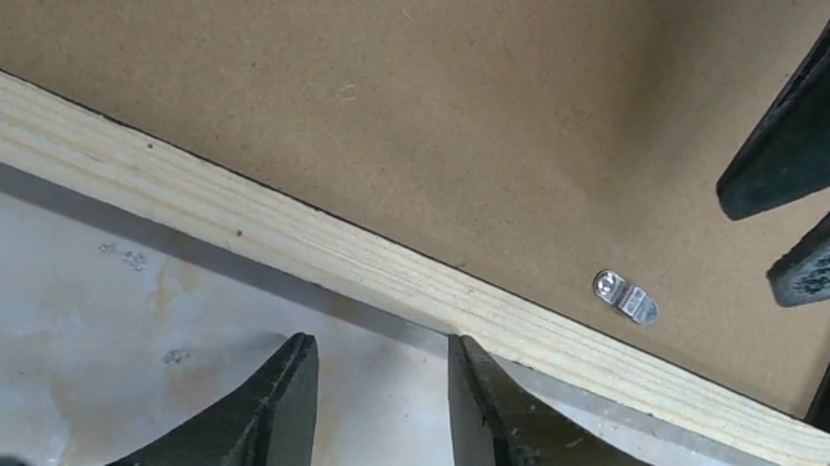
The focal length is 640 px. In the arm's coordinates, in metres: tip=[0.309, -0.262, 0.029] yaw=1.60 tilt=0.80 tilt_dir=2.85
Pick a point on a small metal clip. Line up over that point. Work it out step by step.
Small metal clip: at (617, 290)
Spot straight below the gripper: (365, 339)
Gap right in the picture ≈ 0.068 m
Gap up in the picture ≈ 0.011 m
Picture right, in the arm's axes = (cos(yaw), sin(yaw)) = (cos(1.60), sin(1.60)) = (-0.029, 1.000)
Picture up, in the arm's axes = (-sin(yaw), cos(yaw)) = (-1.000, -0.029)
Move = gap right * picture right + gap up * picture up = 0.068 * (-0.029, 1.000) + 0.011 * (-1.000, -0.029) = (-0.013, 0.068) m
Goal = tip + move = (0.309, -0.262) + (-0.013, 0.068) = (0.296, -0.194) m
Length of the move = sqrt((-0.013)^2 + 0.068^2) = 0.069 m
Already lined up (within 0.02 m)? 0.069 >= 0.02, so no
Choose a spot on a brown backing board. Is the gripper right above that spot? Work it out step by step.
Brown backing board: at (490, 80)
Spot straight below the gripper: (365, 339)
Gap right in the picture ≈ 0.027 m
Gap up in the picture ≈ 0.063 m
Picture right, in the arm's axes = (cos(yaw), sin(yaw)) = (cos(1.60), sin(1.60)) = (-0.029, 1.000)
Picture up, in the arm's axes = (-sin(yaw), cos(yaw)) = (-1.000, -0.029)
Move = gap right * picture right + gap up * picture up = 0.027 * (-0.029, 1.000) + 0.063 * (-1.000, -0.029) = (-0.064, 0.025) m
Goal = tip + move = (0.309, -0.262) + (-0.064, 0.025) = (0.245, -0.237) m
Length of the move = sqrt((-0.064)^2 + 0.025^2) = 0.069 m
Lined up (within 0.02 m)? 0.069 >= 0.02, so no
